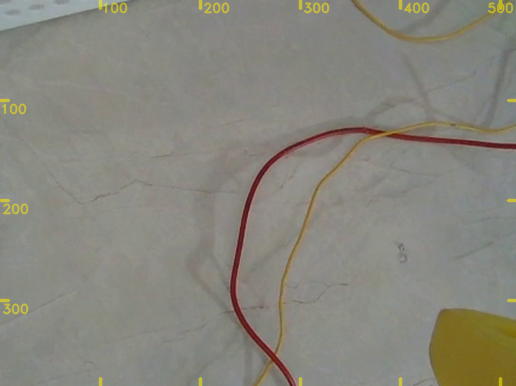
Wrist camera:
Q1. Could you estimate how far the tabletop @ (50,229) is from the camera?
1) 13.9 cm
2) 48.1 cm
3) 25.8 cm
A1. 3

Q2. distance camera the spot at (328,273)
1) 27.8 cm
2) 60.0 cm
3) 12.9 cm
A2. 1

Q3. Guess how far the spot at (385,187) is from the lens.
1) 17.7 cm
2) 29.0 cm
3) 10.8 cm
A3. 2

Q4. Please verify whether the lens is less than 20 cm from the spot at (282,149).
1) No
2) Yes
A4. 1

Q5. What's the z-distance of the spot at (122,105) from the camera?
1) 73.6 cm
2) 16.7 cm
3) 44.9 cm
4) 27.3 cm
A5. 4

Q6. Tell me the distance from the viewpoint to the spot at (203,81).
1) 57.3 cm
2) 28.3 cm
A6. 2

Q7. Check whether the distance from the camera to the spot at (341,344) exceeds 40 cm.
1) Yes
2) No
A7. 2

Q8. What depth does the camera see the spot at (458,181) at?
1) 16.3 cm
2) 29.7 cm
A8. 2

